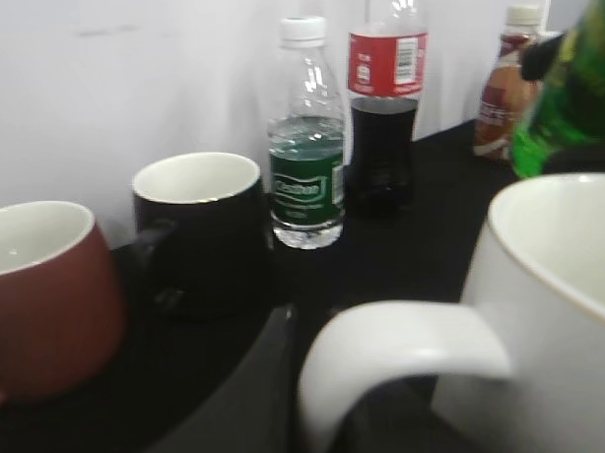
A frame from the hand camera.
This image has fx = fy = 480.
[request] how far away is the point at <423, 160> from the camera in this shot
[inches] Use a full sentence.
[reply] The distance from the camera to the point at <423, 160> is 20.2in.
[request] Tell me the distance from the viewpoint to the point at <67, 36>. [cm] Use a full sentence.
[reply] The point at <67, 36> appears at a camera distance of 30.7cm.
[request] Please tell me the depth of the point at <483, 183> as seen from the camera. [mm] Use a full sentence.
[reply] In this image, the depth of the point at <483, 183> is roughly 463mm.
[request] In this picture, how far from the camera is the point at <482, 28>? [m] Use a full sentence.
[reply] Looking through the camera, the point at <482, 28> is about 0.576m away.
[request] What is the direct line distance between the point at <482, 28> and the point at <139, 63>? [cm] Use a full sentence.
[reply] Taking depth into account, the point at <482, 28> and the point at <139, 63> are 42.2cm apart.
